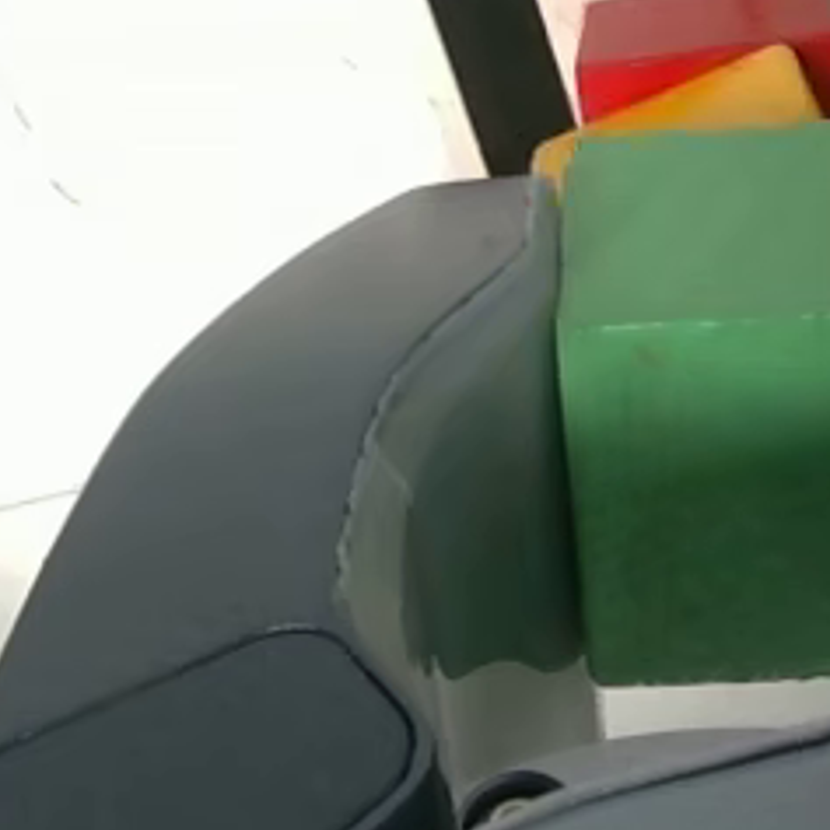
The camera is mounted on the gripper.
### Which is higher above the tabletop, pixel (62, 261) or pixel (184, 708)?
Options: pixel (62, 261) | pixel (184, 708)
pixel (184, 708)

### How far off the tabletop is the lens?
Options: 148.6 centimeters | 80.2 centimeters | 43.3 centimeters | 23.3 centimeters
23.3 centimeters

